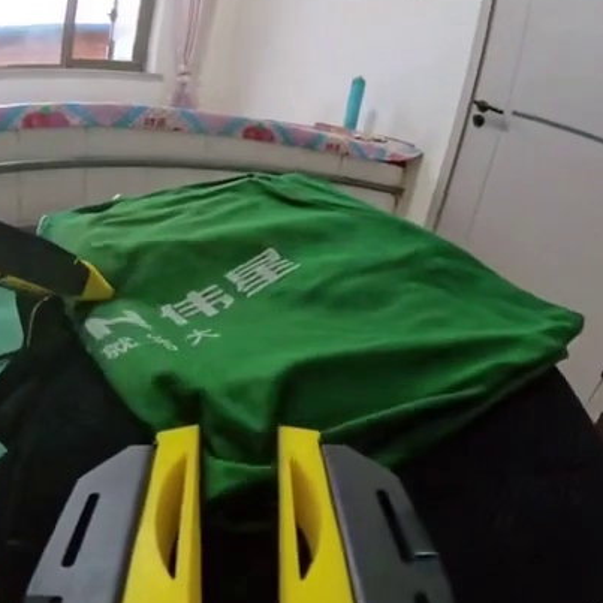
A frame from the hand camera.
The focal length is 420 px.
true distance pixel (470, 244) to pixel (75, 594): 8 feet
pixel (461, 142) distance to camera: 8 feet
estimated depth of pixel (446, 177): 8 feet
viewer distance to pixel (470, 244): 8 feet
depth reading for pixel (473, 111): 7 feet
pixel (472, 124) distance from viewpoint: 7 feet
